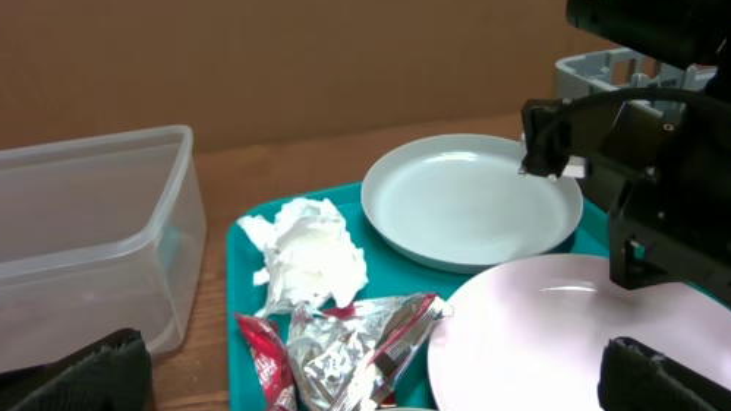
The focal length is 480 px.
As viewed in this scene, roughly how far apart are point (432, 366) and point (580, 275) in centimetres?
12.6

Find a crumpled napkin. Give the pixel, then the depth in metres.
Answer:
(305, 258), 0.333 metres

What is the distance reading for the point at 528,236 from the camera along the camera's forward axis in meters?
0.392

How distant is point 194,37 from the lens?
54.8 centimetres

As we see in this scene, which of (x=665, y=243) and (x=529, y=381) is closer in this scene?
(x=665, y=243)

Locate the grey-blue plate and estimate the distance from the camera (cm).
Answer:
(470, 201), 44.3 cm

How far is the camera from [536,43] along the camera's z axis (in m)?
0.590

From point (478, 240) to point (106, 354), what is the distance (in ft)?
1.117

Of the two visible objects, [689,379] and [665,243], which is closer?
[689,379]

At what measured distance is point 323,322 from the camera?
0.301 metres

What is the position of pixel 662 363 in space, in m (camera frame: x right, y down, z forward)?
(0.050, 0.026, 0.079)

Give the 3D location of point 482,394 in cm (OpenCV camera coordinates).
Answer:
(6.4, 10.3, 26.1)

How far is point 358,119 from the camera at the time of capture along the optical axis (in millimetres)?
617

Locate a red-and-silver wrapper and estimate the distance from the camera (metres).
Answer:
(339, 360), 0.270 metres

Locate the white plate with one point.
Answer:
(536, 340)

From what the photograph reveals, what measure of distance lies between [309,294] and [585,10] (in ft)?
0.762

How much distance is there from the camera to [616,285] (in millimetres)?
313

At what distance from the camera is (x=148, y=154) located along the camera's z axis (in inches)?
16.18

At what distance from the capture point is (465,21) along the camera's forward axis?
1.863 ft

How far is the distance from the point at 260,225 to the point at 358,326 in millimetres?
133

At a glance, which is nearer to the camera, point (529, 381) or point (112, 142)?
point (529, 381)
